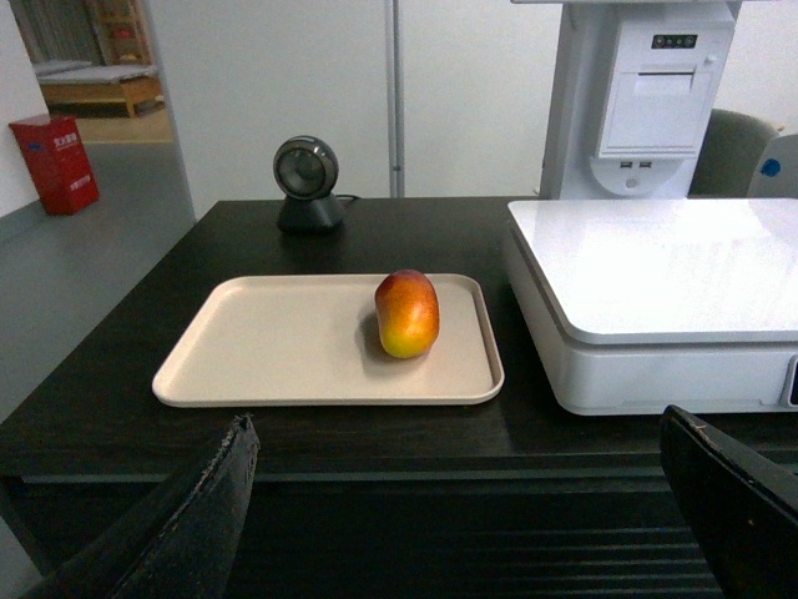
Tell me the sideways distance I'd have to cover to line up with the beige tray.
Left by 138 millimetres.
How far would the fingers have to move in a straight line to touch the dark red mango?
347 millimetres.
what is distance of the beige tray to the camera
490 millimetres.
